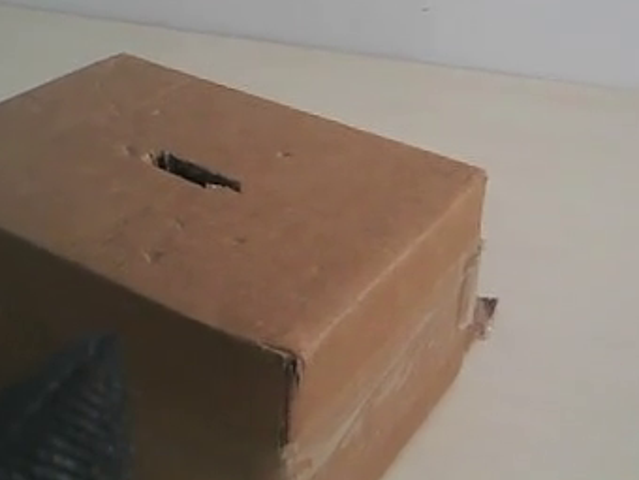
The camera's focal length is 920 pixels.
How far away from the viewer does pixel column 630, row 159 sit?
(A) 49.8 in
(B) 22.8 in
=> (B)
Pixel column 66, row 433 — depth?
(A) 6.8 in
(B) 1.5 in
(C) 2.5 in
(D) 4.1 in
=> (D)
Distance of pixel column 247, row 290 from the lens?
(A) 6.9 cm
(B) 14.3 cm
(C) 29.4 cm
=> (C)
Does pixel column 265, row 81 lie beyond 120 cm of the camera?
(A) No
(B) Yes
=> (A)
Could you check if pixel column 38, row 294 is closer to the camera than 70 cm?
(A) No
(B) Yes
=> (B)
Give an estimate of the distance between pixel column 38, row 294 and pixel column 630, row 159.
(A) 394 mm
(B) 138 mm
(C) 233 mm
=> (A)
